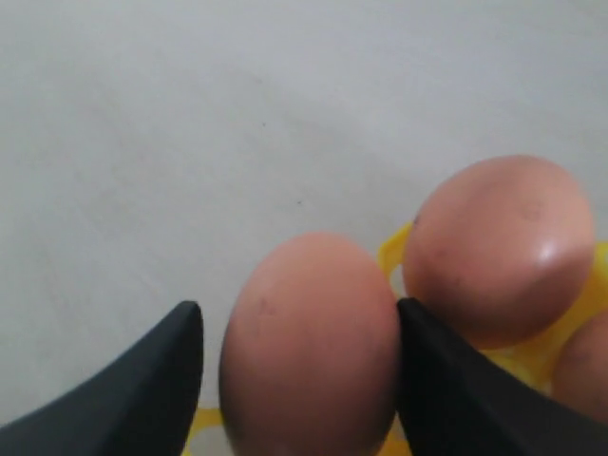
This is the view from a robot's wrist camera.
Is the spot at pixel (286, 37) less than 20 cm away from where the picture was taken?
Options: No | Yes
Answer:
No
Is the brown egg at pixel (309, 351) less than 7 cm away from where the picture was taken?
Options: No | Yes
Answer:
No
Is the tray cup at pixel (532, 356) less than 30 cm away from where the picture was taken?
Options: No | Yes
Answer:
Yes
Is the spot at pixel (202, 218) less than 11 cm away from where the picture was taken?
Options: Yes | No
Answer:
No
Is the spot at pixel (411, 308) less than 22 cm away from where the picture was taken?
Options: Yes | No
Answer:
Yes
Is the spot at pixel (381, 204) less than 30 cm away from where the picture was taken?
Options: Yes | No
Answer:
Yes
